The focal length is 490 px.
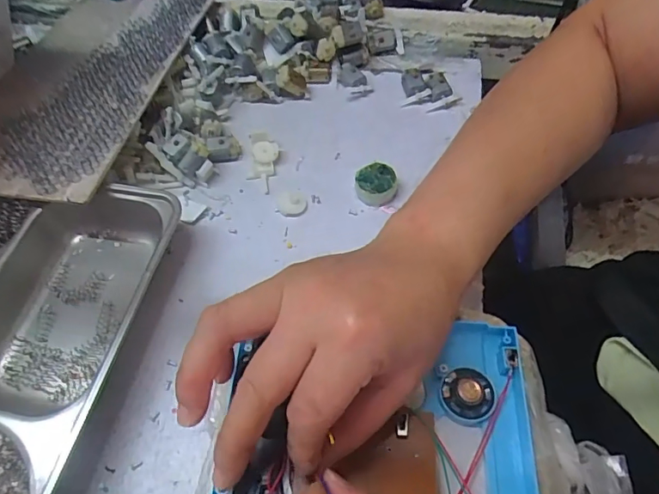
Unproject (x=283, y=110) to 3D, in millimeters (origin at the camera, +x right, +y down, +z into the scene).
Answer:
(-44, -129, 461)

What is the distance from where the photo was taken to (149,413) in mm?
307

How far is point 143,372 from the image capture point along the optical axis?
0.324 metres

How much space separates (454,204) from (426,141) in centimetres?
18.7

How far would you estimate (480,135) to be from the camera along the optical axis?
0.948 feet

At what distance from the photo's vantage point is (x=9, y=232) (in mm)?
353

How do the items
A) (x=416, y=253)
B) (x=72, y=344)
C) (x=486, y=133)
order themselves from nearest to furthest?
(x=416, y=253) < (x=486, y=133) < (x=72, y=344)

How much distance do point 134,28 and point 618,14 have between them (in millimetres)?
393

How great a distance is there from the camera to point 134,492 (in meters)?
0.281

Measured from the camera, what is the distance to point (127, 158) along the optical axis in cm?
40.3

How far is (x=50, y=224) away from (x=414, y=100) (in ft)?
1.074

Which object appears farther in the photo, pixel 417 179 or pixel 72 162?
pixel 417 179

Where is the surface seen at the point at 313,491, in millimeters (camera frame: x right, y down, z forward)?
(-7, 105, 206)

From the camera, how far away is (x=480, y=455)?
25.9cm

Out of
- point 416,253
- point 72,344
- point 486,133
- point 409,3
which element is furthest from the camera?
point 409,3

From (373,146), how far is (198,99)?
162mm

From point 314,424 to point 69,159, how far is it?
0.278 meters

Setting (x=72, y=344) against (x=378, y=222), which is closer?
(x=72, y=344)

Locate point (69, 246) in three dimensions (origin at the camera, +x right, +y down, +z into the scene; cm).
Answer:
(-19.9, -0.1, 36.9)

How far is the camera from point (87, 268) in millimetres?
360

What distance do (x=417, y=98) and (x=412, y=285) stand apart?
28.8 centimetres

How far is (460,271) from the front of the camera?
24.6 cm

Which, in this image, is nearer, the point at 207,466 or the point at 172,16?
the point at 207,466
